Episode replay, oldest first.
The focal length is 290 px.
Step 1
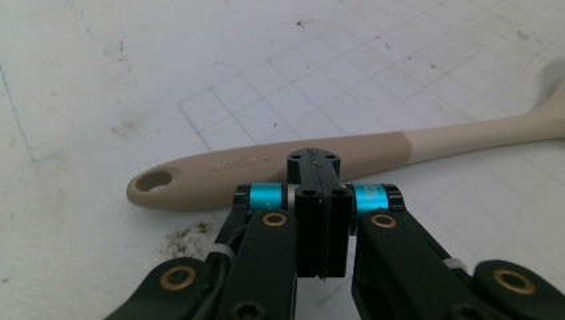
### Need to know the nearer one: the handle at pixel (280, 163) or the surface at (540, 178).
Of the handle at pixel (280, 163) and the surface at (540, 178), the one in front from the camera's view is the handle at pixel (280, 163).

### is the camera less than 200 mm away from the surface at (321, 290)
Yes.

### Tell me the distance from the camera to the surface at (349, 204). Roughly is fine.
From the viewpoint of this photo, the surface at (349, 204) is 73 mm away.

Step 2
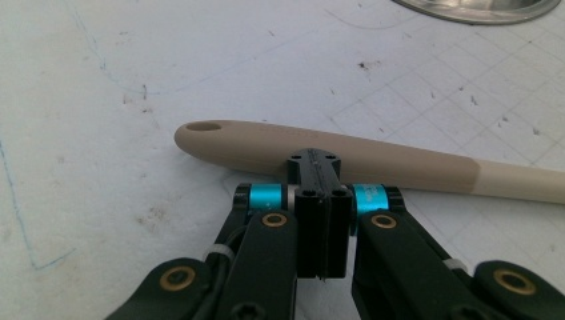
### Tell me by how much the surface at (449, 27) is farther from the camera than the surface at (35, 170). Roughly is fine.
The distance from the camera to the surface at (449, 27) exceeds that to the surface at (35, 170) by 58 mm.

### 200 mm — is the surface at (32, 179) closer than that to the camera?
Yes.

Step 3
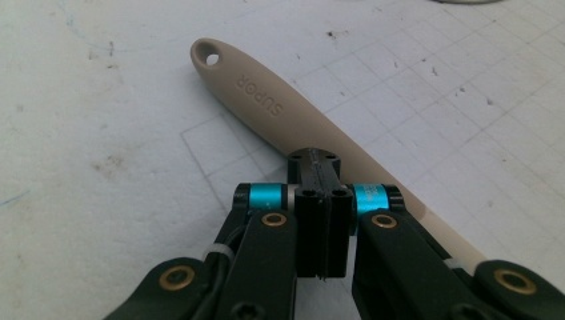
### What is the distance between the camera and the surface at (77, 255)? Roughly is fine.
The distance from the camera to the surface at (77, 255) is 95 mm.

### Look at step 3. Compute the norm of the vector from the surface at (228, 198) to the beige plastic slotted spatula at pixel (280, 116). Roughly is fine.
Going straight from the surface at (228, 198) to the beige plastic slotted spatula at pixel (280, 116) covers 36 mm.

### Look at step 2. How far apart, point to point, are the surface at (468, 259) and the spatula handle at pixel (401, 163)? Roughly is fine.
The Euclidean distance from the surface at (468, 259) to the spatula handle at pixel (401, 163) measures 45 mm.

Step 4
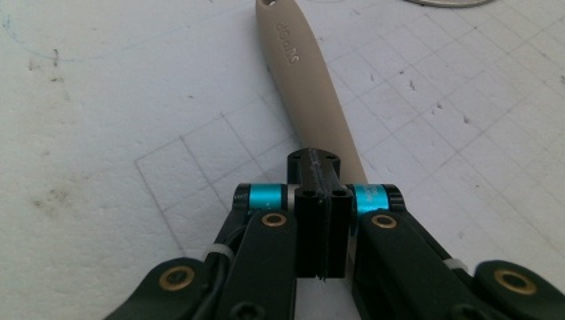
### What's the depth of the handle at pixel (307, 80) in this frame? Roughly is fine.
The handle at pixel (307, 80) appears at a camera distance of 103 mm.

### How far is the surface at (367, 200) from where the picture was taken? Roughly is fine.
Along the camera's viewing axis, the surface at (367, 200) is 77 mm out.

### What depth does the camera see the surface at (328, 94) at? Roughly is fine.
The surface at (328, 94) appears at a camera distance of 101 mm.

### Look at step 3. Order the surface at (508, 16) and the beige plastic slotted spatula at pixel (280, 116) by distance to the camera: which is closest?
Checking the surface at (508, 16) against the beige plastic slotted spatula at pixel (280, 116), the one with less depth is the beige plastic slotted spatula at pixel (280, 116).

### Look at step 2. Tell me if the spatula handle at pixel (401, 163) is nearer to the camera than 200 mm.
Yes.

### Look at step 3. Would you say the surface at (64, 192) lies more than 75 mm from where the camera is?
Yes.

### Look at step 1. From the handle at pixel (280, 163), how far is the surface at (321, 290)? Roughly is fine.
A straight line from the handle at pixel (280, 163) to the surface at (321, 290) would be 47 mm long.

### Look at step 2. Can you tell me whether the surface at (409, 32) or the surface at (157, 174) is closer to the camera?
Looking at the surface at (409, 32) and the surface at (157, 174), what sits nearer the lens is the surface at (157, 174).

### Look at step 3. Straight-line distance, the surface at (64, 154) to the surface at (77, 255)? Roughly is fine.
The surface at (64, 154) and the surface at (77, 255) are 43 mm apart.

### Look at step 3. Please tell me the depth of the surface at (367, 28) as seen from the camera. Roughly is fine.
The z-distance from the camera to the surface at (367, 28) is 166 mm.

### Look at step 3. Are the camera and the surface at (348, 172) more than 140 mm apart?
No.

